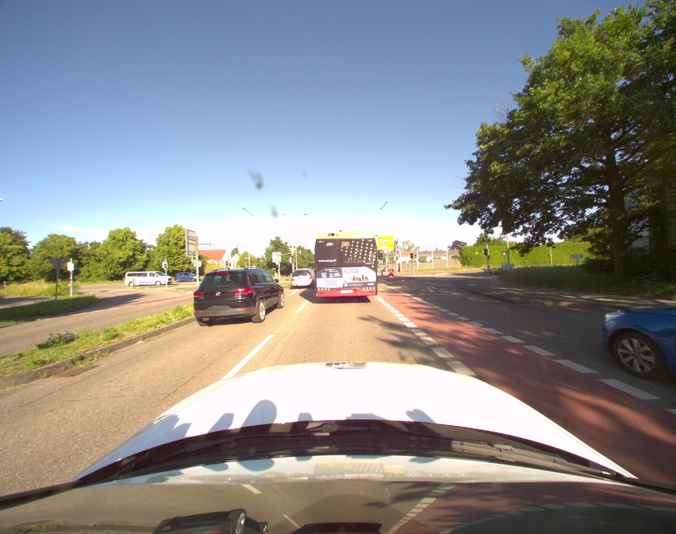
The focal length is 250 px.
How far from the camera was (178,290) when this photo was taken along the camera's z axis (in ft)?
78.6

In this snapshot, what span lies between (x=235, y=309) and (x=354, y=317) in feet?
11.0

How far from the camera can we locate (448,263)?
65.1m

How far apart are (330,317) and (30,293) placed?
3535cm

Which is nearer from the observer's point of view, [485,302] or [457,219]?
[485,302]

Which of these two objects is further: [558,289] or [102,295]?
[102,295]

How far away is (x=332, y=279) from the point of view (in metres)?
10.2

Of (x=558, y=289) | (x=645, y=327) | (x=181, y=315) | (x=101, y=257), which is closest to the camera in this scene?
(x=645, y=327)

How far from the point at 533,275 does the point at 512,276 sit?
6.75 ft

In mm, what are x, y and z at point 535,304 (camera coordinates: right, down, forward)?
(7229, 1431, 9509)

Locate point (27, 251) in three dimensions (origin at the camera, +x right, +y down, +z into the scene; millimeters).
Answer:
(-76243, -3434, 61246)

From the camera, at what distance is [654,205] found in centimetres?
1375

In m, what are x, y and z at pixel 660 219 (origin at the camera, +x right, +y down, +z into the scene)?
(18.10, -2.61, 14.39)

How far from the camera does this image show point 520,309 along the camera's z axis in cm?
888

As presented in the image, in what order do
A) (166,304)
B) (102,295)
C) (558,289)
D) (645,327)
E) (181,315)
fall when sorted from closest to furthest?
(645,327) < (181,315) < (558,289) < (166,304) < (102,295)

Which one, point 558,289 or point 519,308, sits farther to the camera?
point 558,289

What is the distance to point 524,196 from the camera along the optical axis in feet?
45.0

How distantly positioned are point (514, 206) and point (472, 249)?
54326 mm

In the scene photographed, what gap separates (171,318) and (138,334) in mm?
1707

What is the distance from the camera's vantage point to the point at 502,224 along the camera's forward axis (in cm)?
1777

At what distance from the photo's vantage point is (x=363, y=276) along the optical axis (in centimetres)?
1021

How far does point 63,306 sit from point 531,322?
840 inches

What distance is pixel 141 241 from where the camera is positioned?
6735 centimetres
